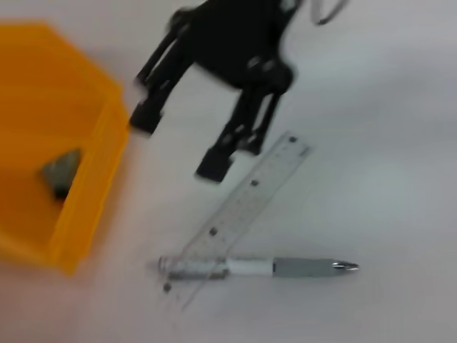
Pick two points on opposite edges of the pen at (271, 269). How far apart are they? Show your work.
Physical span ≈ 14.0 cm
Edge pixels: (158, 268), (357, 270)
Span in pixels = √((357 − 158)² + (270 − 268)²) = 199 px
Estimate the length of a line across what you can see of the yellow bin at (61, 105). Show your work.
Physical span ≈ 16.0 cm
Edge pixels: (63, 40), (63, 271)
Span in pixels = 271 − 40 = 231 px
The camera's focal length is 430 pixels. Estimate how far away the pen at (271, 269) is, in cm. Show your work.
Distance = focal length × physical span / span in pixels = 430 × 14.0 / 199 = 30.3 cm
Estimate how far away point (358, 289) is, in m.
0.29
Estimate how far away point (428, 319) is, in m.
0.27
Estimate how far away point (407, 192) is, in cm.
31.6
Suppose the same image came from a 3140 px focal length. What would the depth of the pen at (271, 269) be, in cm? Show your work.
Distance = focal length × physical span / span in pixels = 3140 × 14.0 / 199 = 220.9 cm
